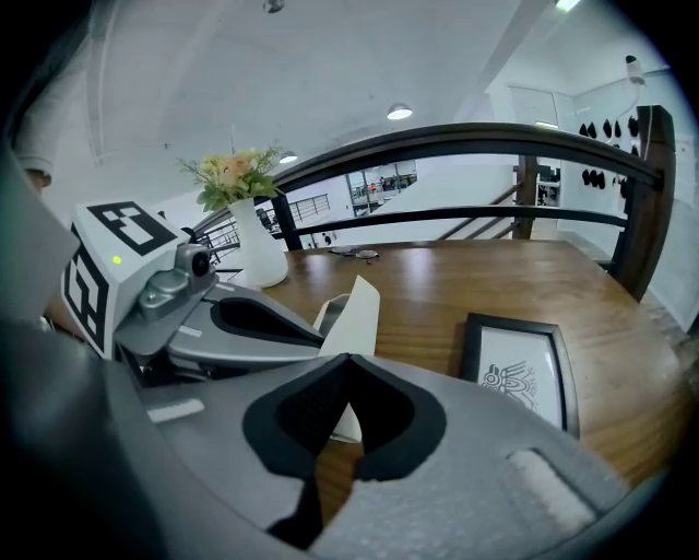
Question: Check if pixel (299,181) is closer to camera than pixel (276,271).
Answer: No

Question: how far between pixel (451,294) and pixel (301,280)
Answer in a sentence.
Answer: The distance is about 11.3 inches.

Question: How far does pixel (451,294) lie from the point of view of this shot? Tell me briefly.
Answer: 8.4 inches.

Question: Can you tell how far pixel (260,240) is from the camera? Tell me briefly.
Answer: Looks like 12.8 inches.

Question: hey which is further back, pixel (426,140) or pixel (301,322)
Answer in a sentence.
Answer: That's pixel (426,140).

